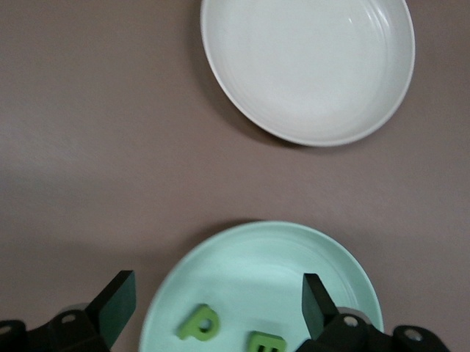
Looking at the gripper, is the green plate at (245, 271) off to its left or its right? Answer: right
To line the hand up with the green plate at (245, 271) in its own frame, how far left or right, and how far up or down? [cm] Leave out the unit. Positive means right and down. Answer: 1.7, 2.3
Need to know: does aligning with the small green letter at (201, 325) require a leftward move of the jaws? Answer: Yes.
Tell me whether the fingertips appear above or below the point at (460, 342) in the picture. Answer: Above.
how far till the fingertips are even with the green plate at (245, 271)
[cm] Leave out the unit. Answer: 7.5
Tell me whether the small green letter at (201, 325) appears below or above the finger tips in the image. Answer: Below.
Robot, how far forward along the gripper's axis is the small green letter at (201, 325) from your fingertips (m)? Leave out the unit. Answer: 0.060
